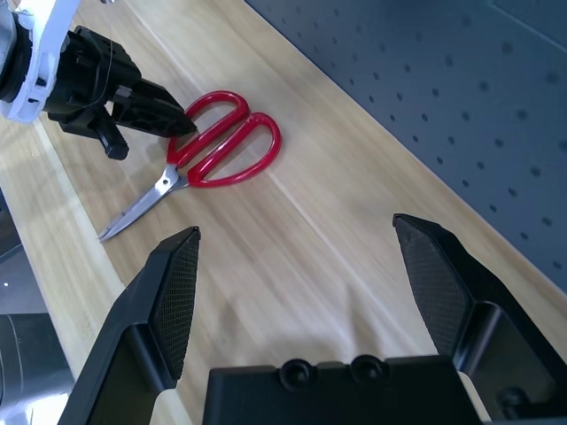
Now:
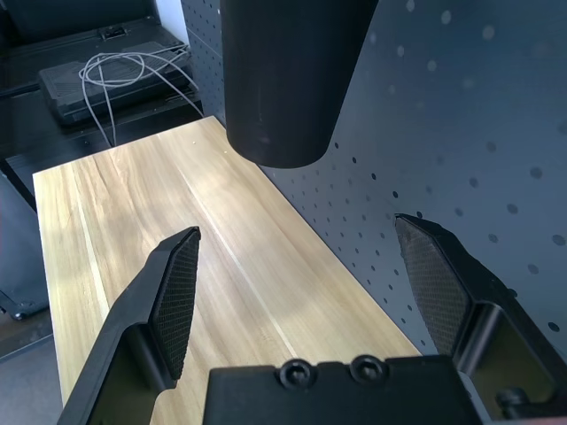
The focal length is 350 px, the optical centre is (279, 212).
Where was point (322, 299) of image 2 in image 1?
[330, 131]
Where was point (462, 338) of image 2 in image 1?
on the gripper
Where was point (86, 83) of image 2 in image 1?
out of view
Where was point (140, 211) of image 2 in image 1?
hidden
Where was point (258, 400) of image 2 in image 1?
on the gripper
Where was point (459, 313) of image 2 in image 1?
on the gripper
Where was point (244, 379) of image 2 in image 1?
on the gripper
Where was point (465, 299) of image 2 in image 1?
on the gripper
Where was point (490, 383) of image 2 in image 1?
on the gripper
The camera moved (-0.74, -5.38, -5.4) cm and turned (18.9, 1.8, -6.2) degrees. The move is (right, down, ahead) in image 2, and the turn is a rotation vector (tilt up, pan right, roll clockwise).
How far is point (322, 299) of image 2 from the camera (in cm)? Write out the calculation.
In image 1: (330, 131)
Lens distortion: small
Corrected for the turn = (330, 131) rotated by (-18.9, -1.8, 6.2) degrees = (320, 253)
Disparity in y = 253 - 299 = -46 px
Pixels from centre = 253 - 212 = 41 px
Depth = (focal length * move down - pixels from centre * move ahead) / disparity = (350 * (-5.38) - 41 * (-5.4)) / (-46) = (-1883 - (-221.4)) / (-46) = -1661.6 / (-46) = 36.1 cm
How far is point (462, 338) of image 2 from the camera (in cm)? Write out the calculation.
In image 1: it moves with the camera, so can't triangulate
Estimated depth: about 8.5 cm
